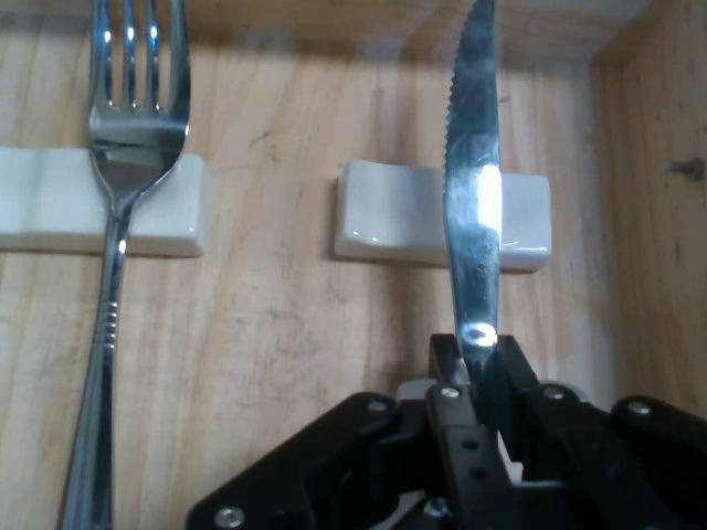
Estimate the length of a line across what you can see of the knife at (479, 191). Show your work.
Actual size ≈ 1.5 cm
Opposite edges: (445, 191), (502, 191)
Apparent size = 502 - 445 = 57 px
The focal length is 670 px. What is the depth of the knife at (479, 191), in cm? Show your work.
Distance from the camera = focal length × actual size / apparent size = 670 × 1.5 / 57 = 17.6 cm
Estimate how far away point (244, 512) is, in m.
0.101
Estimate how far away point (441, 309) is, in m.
0.238
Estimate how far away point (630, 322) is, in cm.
24.0
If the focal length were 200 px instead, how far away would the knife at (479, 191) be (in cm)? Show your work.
Distance from the camera = focal length × actual size / apparent size = 200 × 1.5 / 57 = 5.3 cm
